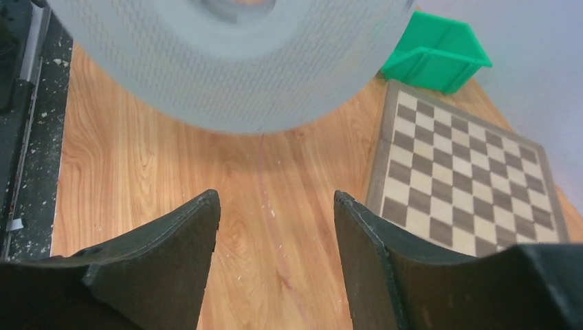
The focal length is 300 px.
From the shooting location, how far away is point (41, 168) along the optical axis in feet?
1.027

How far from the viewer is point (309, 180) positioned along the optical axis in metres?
0.372

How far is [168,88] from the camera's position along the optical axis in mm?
189

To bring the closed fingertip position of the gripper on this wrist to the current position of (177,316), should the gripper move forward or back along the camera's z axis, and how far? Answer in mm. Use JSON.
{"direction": "back", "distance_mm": 57}

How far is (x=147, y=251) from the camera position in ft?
0.248

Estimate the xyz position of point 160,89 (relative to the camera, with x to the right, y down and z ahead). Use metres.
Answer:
(-0.083, -0.048, 0.190)

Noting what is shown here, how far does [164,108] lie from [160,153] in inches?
6.11

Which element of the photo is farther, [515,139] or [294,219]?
[515,139]

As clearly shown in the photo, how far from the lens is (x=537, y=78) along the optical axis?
502 mm

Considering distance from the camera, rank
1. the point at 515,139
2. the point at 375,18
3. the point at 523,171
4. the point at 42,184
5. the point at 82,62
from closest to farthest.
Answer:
the point at 375,18 < the point at 42,184 < the point at 82,62 < the point at 523,171 < the point at 515,139

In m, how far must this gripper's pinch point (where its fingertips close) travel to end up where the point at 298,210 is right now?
0.201

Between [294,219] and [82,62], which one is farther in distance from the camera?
[82,62]

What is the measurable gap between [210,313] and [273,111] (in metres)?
0.196

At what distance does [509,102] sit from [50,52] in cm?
75.0

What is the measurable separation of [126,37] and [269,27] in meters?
0.082

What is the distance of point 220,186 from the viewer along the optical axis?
0.338 metres

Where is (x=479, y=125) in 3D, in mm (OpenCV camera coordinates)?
(315, -62, 482)

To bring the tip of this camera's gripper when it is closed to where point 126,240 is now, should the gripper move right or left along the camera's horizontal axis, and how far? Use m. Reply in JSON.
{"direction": "left", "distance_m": 0.041}

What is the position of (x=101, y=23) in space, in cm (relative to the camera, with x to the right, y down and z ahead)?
(-10.3, -7.8, 16.1)

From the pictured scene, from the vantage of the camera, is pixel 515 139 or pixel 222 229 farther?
pixel 515 139

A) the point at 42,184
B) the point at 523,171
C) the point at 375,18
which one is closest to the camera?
the point at 375,18

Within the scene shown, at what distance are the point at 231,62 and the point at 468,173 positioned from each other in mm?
382

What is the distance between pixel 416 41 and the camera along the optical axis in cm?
56.7

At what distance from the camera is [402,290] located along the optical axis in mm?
61

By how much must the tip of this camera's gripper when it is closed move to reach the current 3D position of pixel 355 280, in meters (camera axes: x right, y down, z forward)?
(0.030, 0.024, -0.045)

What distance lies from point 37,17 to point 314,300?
1.679 ft

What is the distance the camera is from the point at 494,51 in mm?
563
